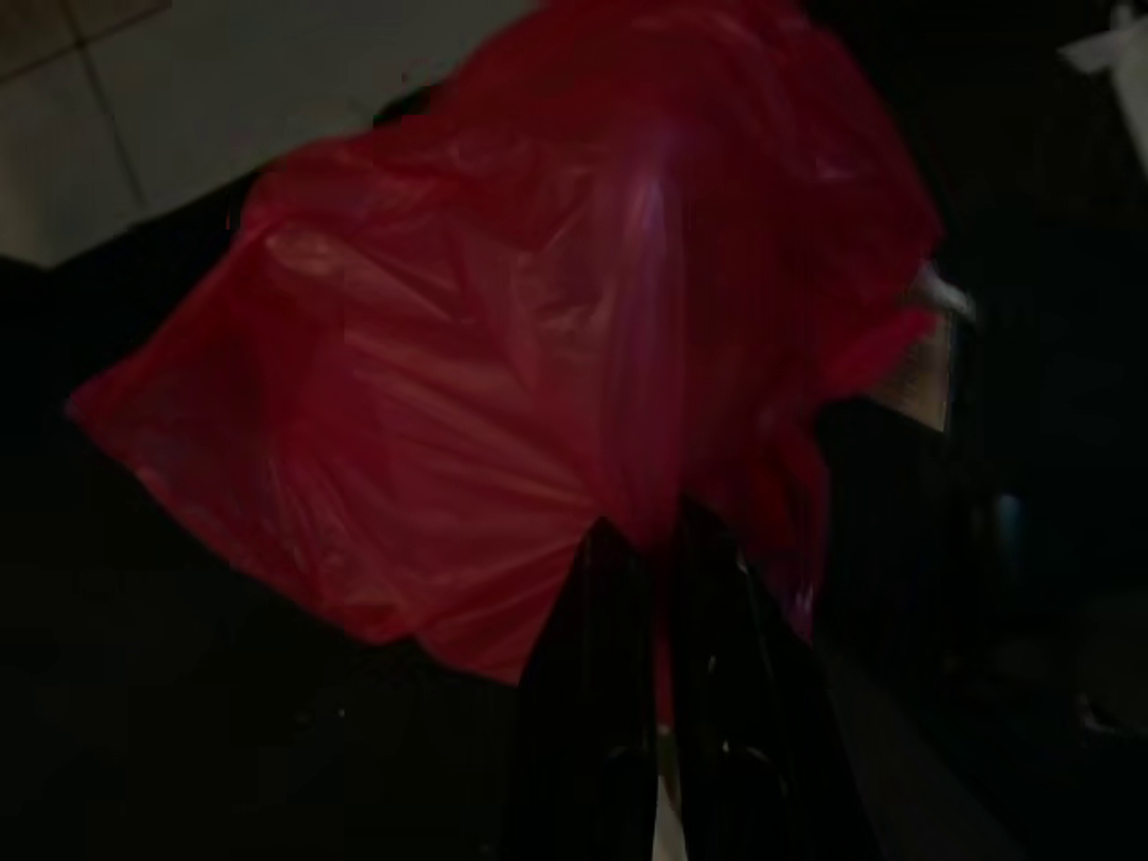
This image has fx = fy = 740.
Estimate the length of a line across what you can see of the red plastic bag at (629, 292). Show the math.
True span ≈ 15.4 cm
Edges: (342, 625), (840, 50)
Span in pixels = sqrt((840 - 342)^2 + (625 - 50)^2) = 761 px
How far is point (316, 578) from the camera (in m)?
0.14
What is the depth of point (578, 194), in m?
0.10
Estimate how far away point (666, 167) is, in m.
0.10
